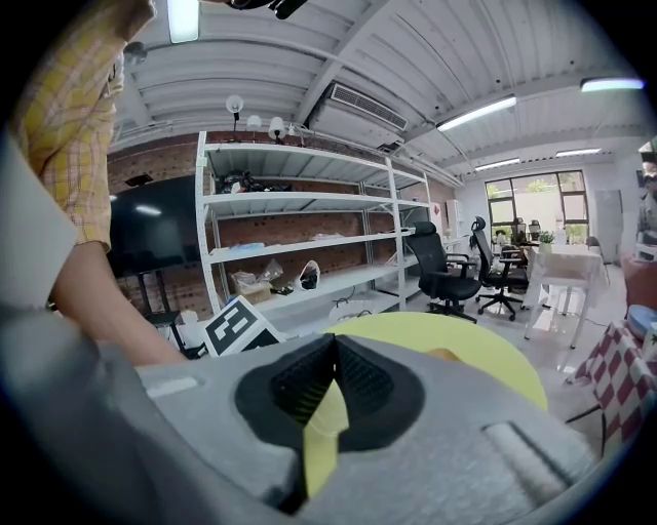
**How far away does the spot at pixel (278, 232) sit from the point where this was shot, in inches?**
71.0 inches

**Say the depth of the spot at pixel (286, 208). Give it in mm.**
1684 millimeters

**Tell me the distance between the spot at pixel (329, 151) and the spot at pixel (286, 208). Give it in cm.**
121.4 centimeters

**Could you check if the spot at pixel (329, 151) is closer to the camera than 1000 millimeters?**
no

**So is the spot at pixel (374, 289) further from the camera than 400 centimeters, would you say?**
no

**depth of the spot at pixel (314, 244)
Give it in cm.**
135.1 centimeters

